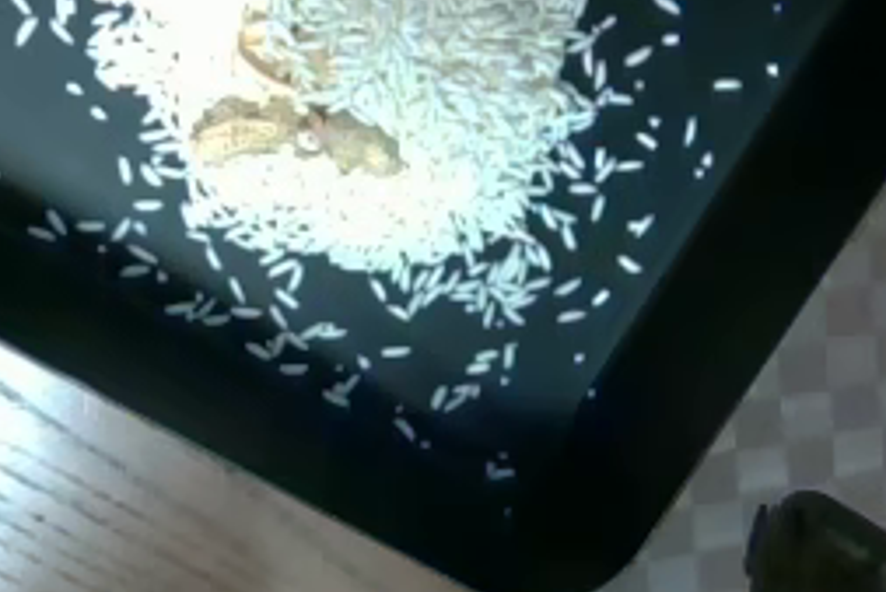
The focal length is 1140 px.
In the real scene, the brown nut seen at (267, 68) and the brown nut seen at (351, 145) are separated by 2.6 centimetres, point to point.
